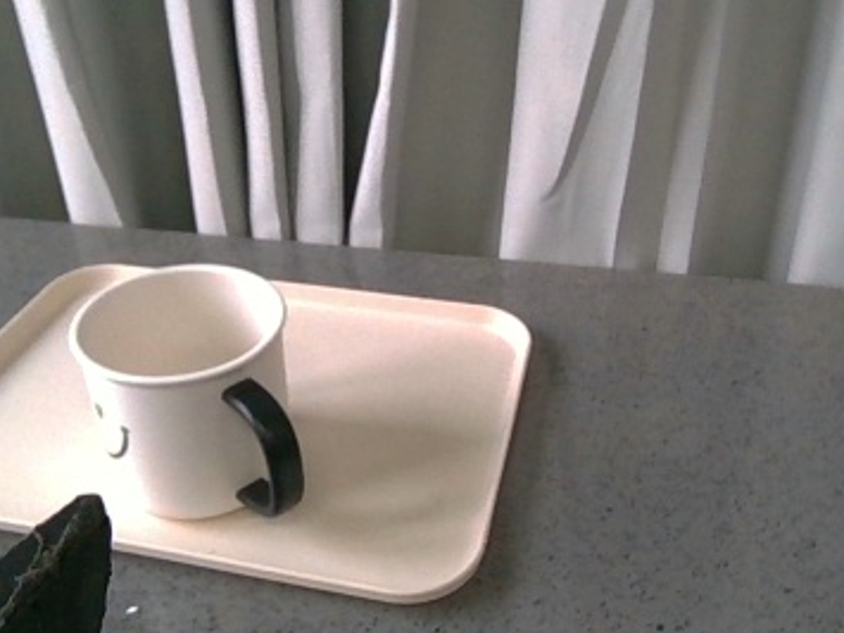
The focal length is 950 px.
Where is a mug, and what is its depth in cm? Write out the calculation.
Pixel: (179, 341)
Edges: (170, 267), (198, 517)
Size in pixels = √((198 − 170)² + (517 − 267)²) = 252 px
Physical size ≈ 11.8 cm
Distance = focal length × physical size ÷ size in pixels = 950 × 11.8 ÷ 252 = 44.5 cm
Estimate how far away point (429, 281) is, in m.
0.619
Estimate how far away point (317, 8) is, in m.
0.559
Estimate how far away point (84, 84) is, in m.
0.627
